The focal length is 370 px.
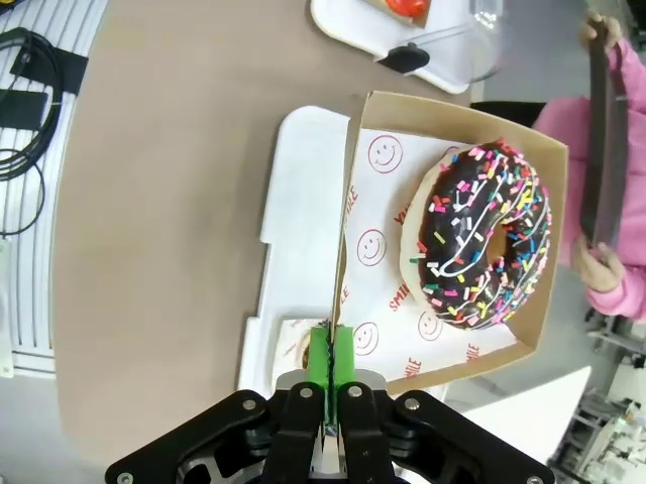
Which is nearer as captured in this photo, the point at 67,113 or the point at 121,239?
the point at 121,239

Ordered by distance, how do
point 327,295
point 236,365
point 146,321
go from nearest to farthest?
point 146,321 < point 236,365 < point 327,295

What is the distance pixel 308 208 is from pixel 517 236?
0.337 metres

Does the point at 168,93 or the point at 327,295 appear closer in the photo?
the point at 168,93

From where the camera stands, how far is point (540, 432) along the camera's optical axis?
1.167 metres

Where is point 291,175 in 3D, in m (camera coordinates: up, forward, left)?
(0.095, 0.458, 0.041)

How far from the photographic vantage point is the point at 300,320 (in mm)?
504

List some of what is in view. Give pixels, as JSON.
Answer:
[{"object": "brown cardboard box", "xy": [444, 122]}]

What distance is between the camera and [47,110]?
402mm

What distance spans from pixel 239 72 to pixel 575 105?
2.180 feet

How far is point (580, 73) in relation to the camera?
7.973 feet

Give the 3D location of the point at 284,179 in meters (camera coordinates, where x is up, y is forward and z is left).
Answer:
(0.086, 0.439, 0.048)

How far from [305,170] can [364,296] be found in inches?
12.40

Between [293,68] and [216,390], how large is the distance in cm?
45.1

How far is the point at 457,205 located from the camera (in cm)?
15.3

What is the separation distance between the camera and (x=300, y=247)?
487 mm

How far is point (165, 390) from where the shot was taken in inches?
17.22

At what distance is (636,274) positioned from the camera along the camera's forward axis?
0.498 m
